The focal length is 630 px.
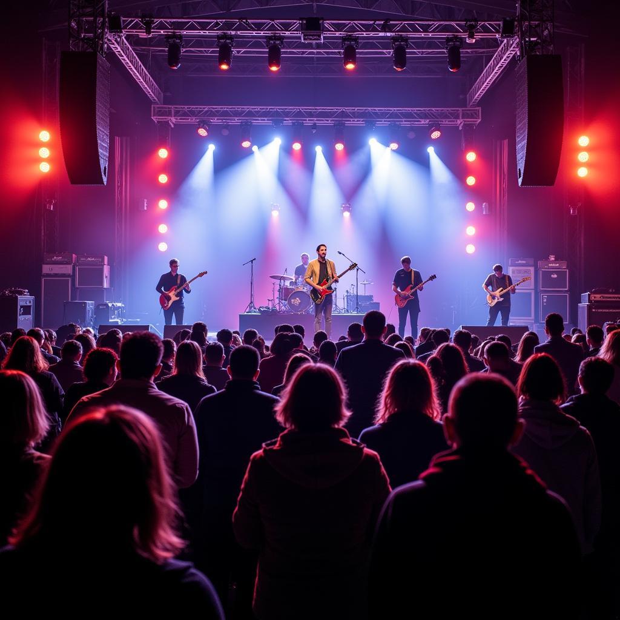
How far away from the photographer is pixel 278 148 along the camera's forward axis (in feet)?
64.7

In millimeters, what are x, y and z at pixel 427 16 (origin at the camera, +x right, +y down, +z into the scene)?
(2666, -6654, 14148)

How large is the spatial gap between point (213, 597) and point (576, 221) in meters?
14.7

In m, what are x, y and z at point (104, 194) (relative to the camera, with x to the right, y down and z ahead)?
(-5.68, -3.19, 17.27)

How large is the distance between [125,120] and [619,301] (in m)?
13.0

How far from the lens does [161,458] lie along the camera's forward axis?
1.27 meters

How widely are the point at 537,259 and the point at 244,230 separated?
8905mm

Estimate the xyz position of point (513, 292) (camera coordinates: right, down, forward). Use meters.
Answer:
(4.30, -0.36, 13.18)

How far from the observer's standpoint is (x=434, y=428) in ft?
9.37

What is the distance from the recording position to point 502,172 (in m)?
17.9

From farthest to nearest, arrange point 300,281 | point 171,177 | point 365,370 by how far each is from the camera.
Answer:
1. point 171,177
2. point 300,281
3. point 365,370

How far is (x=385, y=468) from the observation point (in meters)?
2.81

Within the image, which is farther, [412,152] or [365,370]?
[412,152]

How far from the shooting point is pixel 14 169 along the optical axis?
13000 millimetres

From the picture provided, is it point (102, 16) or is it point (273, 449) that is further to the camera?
point (102, 16)

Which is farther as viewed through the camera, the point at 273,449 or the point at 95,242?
the point at 95,242

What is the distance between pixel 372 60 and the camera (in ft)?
60.0

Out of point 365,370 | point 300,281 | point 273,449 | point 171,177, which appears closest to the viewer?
point 273,449

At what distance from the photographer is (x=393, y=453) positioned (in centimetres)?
281

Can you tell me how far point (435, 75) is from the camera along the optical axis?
18578mm

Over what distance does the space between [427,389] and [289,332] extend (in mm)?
3887

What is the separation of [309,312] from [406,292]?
3.35 metres

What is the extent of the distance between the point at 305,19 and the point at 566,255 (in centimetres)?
782
